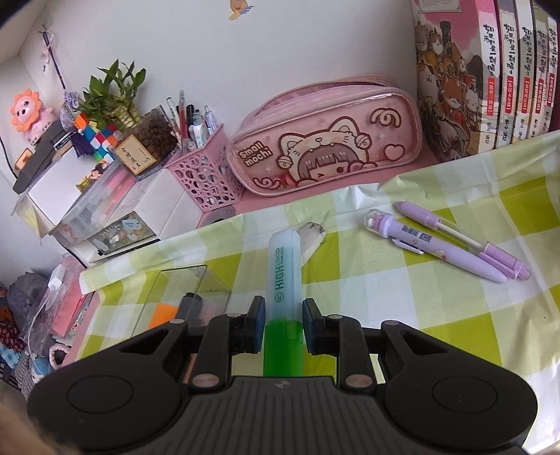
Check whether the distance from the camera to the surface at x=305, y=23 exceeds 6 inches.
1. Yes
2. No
1

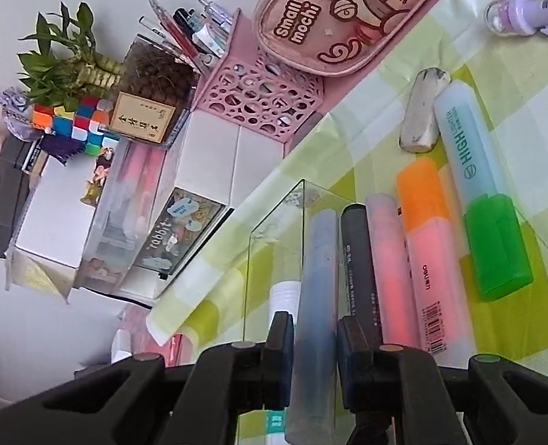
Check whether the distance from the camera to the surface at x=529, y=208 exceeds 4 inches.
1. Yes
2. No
1

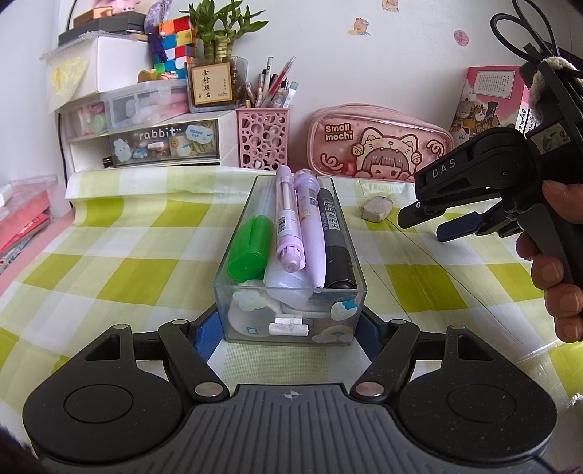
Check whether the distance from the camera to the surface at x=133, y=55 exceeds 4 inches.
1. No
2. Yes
2

